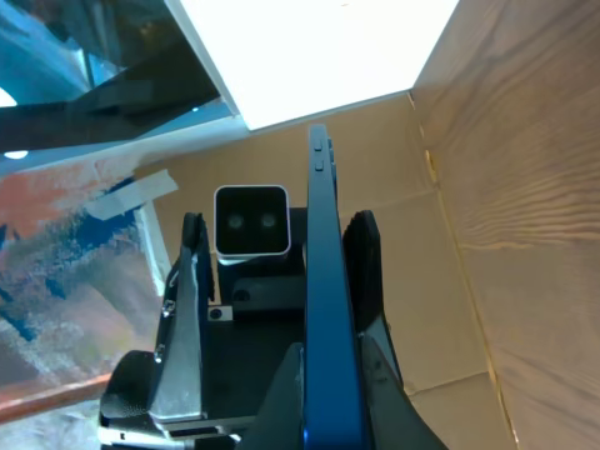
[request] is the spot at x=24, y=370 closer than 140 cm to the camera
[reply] Yes
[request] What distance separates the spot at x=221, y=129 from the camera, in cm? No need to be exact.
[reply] Depth: 84 cm.
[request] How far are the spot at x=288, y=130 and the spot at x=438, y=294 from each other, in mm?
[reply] About 453 mm.
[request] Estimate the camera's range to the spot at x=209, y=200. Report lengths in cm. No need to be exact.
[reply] Close to 84 cm.
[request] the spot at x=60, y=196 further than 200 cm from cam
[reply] No
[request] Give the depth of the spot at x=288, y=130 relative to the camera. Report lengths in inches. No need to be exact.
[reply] That's 33 in.
